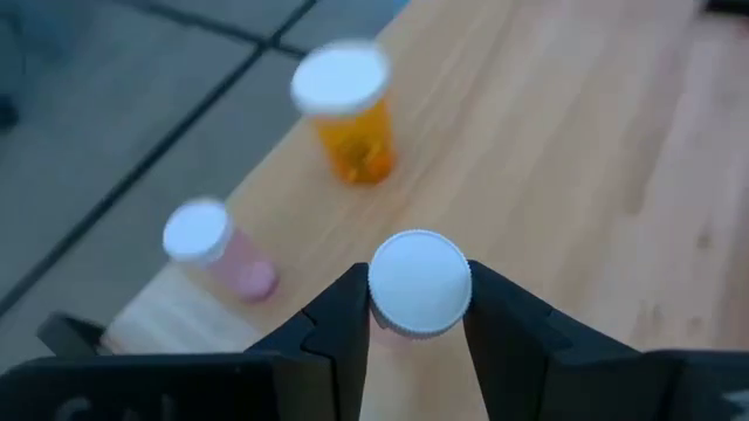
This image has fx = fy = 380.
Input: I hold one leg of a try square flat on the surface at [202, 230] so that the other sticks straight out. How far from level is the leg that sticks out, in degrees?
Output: around 85°
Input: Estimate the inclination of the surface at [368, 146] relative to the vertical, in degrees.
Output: around 1°
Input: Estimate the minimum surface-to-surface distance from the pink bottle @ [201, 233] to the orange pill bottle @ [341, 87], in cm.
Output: around 5.6 cm
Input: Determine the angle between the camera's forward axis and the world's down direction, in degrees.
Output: around 32°
